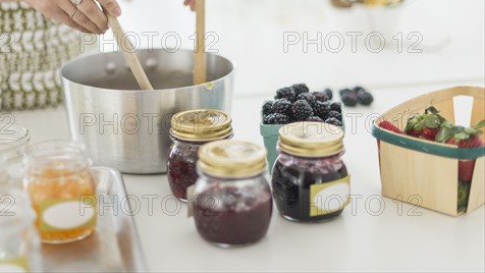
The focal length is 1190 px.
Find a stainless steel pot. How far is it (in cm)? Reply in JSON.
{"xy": [136, 110], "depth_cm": 132.0}
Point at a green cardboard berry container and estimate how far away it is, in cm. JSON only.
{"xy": [431, 158], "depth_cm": 123.1}
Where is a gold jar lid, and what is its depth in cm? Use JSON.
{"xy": [231, 159], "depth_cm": 114.5}
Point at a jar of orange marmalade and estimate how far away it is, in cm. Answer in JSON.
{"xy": [61, 190], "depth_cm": 116.5}
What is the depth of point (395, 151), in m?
1.261
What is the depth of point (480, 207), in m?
1.263
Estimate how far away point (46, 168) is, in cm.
117.6
